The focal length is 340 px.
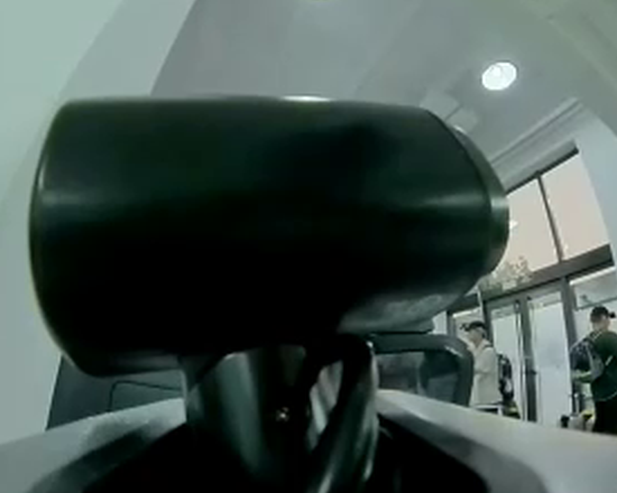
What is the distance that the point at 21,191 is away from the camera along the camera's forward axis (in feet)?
0.53

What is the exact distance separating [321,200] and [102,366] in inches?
2.76

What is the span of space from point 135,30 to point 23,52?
148mm

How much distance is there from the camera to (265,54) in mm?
4537

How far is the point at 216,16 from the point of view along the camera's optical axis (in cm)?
400.2

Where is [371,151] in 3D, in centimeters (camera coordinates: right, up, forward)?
(1.7, 2.5, 8.8)

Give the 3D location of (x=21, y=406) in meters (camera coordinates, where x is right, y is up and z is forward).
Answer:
(-0.243, -0.144, 0.217)

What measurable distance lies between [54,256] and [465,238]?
0.10 meters

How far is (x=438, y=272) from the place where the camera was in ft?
0.32

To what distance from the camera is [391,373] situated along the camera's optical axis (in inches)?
31.16

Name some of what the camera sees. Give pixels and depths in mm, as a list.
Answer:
- dryer (259, 225): 75 mm

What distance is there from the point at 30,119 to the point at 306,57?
204.51 inches

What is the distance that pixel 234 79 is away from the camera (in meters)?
4.87

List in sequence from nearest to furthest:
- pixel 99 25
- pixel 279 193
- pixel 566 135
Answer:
pixel 279 193 < pixel 99 25 < pixel 566 135

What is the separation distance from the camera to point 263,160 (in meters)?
0.08

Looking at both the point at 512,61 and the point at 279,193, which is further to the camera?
the point at 512,61

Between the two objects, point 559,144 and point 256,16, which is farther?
point 559,144

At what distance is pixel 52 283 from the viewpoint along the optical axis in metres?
0.06
